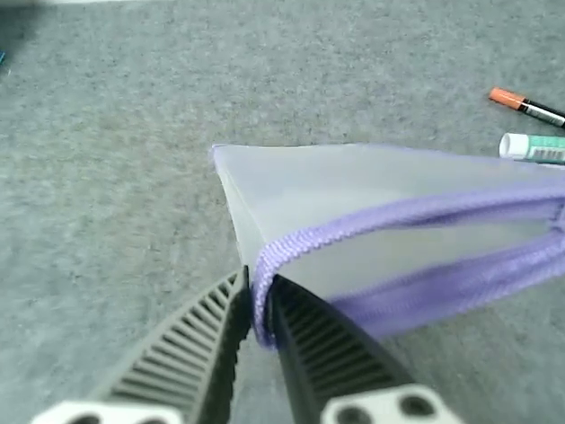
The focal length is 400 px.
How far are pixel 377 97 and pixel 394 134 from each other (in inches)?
1.75

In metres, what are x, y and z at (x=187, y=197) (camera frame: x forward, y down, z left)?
(0.310, -0.011, 0.073)

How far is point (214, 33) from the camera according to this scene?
420mm

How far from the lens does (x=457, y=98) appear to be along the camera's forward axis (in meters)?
0.35

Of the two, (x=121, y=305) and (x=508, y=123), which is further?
(x=508, y=123)

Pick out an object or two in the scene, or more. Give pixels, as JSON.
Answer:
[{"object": "pouch", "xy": [373, 204]}]

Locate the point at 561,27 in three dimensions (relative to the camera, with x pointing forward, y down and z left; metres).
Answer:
(0.397, -0.182, -0.275)

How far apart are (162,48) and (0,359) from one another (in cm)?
30.7

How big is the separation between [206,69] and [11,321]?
264 millimetres

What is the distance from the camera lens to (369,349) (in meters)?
0.09

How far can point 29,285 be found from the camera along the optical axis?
27.7 centimetres

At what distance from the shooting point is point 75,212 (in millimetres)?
307

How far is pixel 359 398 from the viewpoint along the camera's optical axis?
0.07 meters

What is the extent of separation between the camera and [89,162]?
334 millimetres

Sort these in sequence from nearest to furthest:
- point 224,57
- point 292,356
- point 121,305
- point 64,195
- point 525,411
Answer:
point 292,356 → point 525,411 → point 121,305 → point 64,195 → point 224,57

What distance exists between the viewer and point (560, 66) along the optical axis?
367 millimetres

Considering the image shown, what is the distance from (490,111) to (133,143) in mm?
301

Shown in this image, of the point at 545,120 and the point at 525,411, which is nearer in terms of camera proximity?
the point at 525,411
